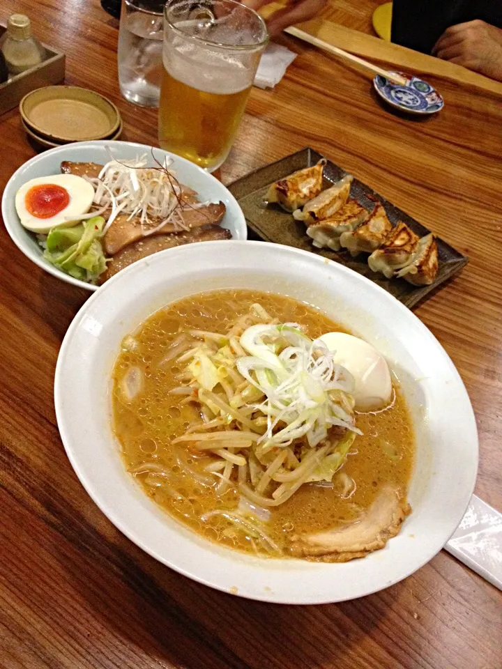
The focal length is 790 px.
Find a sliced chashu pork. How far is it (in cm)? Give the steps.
Position in the image: (160, 246)
Edge pixels: (100, 275), (223, 228)
Size in the image = √((223 − 100)² + (275 − 228)²) = 132 px
Physical size ≈ 9.9 cm
Depth = focal length × physical size / size in the image = 790 × 9.9 / 132 = 59.2 cm
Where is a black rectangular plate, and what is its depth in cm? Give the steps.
Position in the image: (299, 238)
Edge pixels: (234, 182), (452, 276)
Size in the image = √((452 − 234)² + (276 − 182)²) = 237 px
Physical size ≈ 20.3 cm
Depth = focal length × physical size / size in the image = 790 × 20.3 / 237 = 67.7 cm
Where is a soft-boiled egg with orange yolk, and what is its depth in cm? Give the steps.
Position in the image: (53, 202)
Edge pixels: (17, 212), (93, 191)
Size in the image = √((93 − 17)² + (212 − 191)²) = 79 px
Physical size ≈ 5.8 cm
Depth = focal length × physical size / size in the image = 790 × 5.8 / 79 = 58.0 cm
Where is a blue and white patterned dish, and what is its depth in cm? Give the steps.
Position in the image: (409, 95)
Edge pixels: (373, 83), (443, 105)
Size in the image = √((443 − 373)² + (105 − 83)²) = 73 px
Physical size ≈ 7.8 cm
Depth = focal length × physical size / size in the image = 790 × 7.8 / 73 = 84.4 cm
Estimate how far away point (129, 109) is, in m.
0.726
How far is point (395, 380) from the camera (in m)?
0.542
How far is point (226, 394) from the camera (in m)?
0.497
